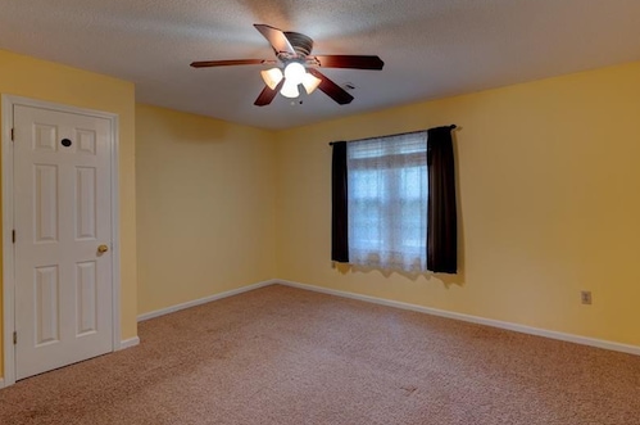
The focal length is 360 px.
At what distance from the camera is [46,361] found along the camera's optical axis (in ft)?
9.44

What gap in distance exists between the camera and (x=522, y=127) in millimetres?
3286

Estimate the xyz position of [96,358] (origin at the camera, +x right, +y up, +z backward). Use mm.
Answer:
(-1811, -1190, -3086)

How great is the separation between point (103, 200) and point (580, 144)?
4.13 meters

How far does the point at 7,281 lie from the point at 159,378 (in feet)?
4.16

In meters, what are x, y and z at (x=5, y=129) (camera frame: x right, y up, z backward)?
(-2.21, 0.60, -2.66)

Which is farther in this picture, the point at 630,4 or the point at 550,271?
the point at 550,271

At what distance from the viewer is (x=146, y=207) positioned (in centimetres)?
410

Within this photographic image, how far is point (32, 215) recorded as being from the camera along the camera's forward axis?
2.80 metres

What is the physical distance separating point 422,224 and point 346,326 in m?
1.38

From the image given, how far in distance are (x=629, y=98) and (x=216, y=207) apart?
446cm

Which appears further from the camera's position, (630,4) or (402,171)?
(402,171)

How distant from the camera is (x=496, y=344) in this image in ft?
10.2

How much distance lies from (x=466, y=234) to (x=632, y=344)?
5.22 ft

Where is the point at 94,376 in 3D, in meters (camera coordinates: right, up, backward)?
(-1.65, -1.20, -2.78)

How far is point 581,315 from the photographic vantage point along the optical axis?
3031 mm

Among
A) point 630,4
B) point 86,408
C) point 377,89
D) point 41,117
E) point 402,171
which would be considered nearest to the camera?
point 630,4

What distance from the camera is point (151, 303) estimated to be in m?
4.15

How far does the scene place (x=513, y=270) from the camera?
339 centimetres

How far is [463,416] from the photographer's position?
2.11 metres

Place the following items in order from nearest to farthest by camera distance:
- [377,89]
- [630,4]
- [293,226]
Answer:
[630,4] < [377,89] < [293,226]

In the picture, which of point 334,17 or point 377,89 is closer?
point 334,17

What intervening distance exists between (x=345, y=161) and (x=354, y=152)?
0.55 feet
